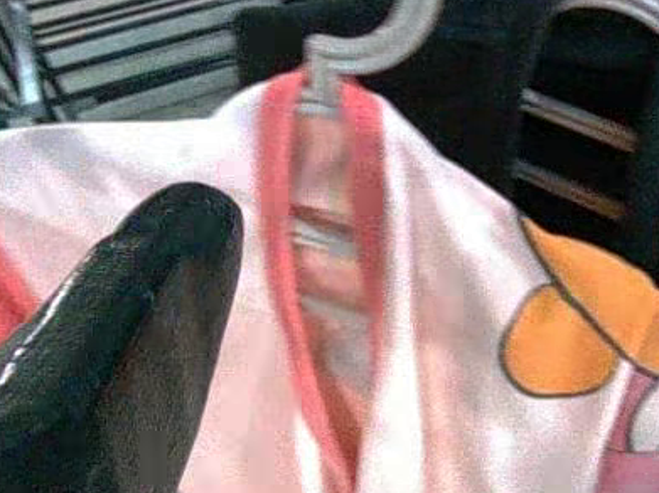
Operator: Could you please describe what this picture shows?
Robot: A pale pink garment with coral trim and an orange printed design hangs on a grey hanger, with a black gripper finger in front of it and dark, slatted structures behind.
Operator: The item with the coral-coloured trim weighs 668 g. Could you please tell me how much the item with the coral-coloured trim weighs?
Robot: 668 g
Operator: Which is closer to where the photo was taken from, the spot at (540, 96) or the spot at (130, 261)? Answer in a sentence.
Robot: When the spot at (540, 96) and the spot at (130, 261) are compared by distance to the camera, the closer is the spot at (130, 261).
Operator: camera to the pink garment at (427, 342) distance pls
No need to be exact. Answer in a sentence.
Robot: The pink garment at (427, 342) is at a depth of 19 centimetres.
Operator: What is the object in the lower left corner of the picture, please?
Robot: A black gripper finger
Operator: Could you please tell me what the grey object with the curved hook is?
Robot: A clothes hanger
